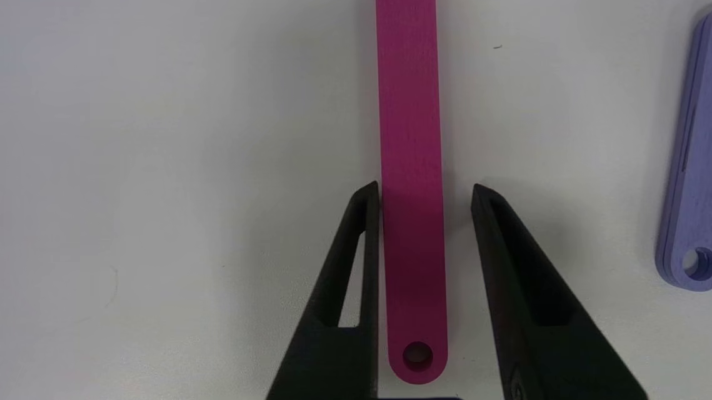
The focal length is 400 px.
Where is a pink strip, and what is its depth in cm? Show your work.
Location: (404, 55)
Edges: (382, 190), (442, 188)
Size in pixels = √((442 - 382)² + (190 - 188)²) = 60 px
Real size ≈ 1.7 cm
Distance from the camera = focal length · real size / size in pixels = 400 · 1.7 / 60 = 11.3 cm
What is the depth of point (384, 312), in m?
0.126
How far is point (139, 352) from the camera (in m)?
0.130
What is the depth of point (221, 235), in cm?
12.9
